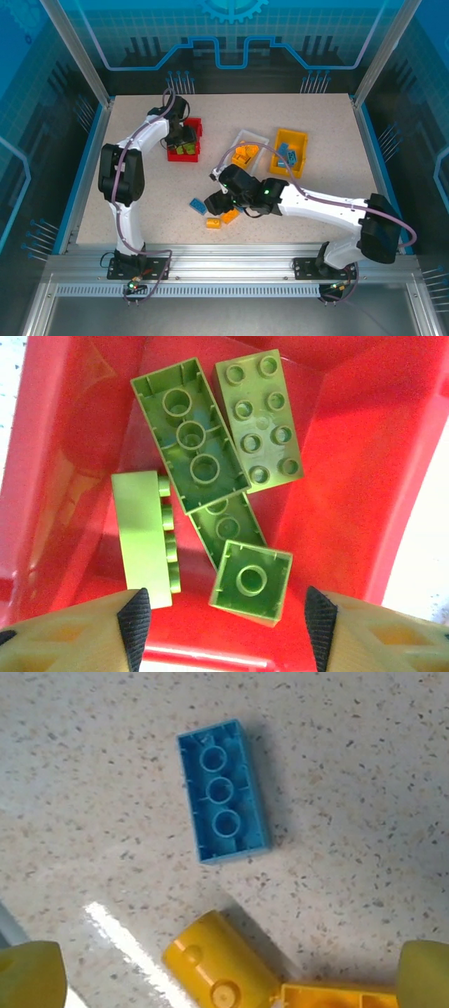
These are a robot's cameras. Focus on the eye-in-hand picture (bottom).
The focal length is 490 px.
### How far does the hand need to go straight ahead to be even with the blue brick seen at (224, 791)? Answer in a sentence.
The approach depth from the fingertips to the blue brick seen at (224, 791) is about 14.3 cm.

